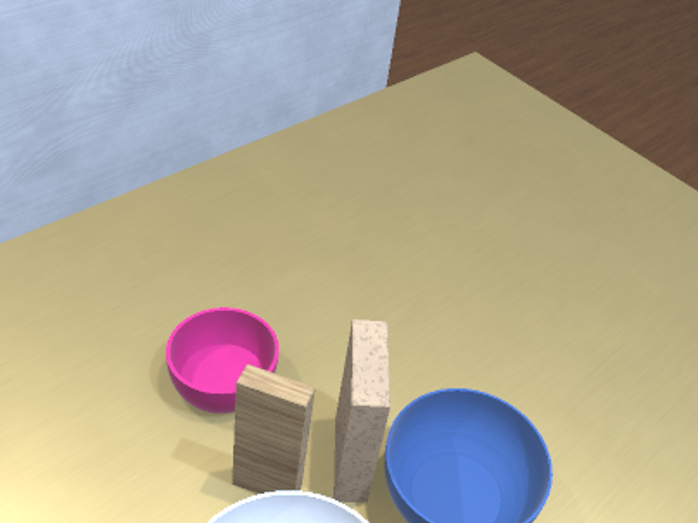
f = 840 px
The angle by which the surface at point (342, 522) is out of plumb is 22°.
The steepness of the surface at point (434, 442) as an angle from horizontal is 44°.
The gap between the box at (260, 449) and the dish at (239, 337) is 1.6 inches.
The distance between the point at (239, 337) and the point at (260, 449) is 5.7 inches.
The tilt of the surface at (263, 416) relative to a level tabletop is 90°.
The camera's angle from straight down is 46°.
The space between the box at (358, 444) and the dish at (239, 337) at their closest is 2.1 inches.
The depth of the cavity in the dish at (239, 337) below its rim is 1.3 inches.
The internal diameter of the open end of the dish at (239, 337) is 3.1 inches.
